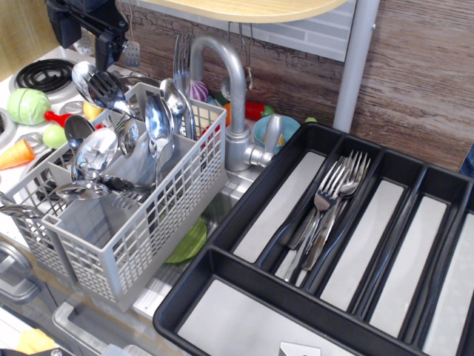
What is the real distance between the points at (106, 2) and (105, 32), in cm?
3.0
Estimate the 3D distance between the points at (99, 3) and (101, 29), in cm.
2.4
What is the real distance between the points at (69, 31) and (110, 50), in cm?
6.6
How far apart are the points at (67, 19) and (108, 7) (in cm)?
5.7
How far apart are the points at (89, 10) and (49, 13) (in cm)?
5.7
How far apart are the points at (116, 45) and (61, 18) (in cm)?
6.8
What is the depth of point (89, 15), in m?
0.43
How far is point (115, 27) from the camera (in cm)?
42.5
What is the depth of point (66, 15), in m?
0.46
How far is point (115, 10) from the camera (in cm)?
43.7
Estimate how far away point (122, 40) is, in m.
0.44
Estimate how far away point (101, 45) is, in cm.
44.1
